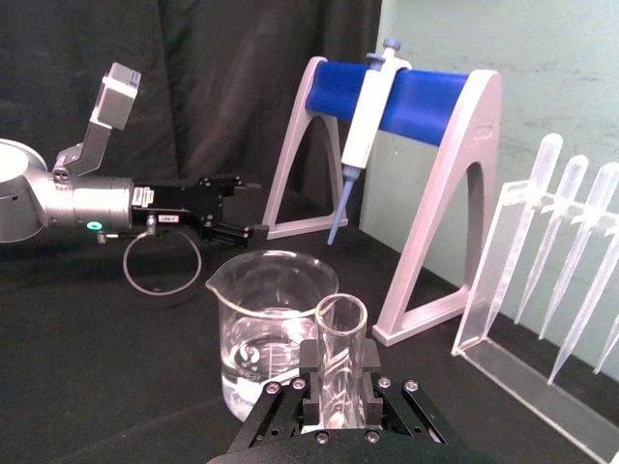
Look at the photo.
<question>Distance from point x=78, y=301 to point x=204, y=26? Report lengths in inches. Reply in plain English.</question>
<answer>The straight-line distance between point x=204, y=26 and point x=78, y=301 is 23.1 in.</answer>
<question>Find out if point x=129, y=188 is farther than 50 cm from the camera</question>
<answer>nope</answer>
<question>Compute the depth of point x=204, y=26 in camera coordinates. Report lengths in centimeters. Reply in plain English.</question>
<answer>Seen from the camera, point x=204, y=26 lies at a depth of 75.2 cm.</answer>
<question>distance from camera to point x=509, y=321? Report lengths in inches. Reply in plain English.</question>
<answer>In camera coordinates, point x=509, y=321 has a depth of 18.1 in.</answer>
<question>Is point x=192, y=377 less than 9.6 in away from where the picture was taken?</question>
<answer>nope</answer>
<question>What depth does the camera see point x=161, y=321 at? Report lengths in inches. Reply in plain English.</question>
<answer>Point x=161, y=321 is at a depth of 16.2 in.</answer>
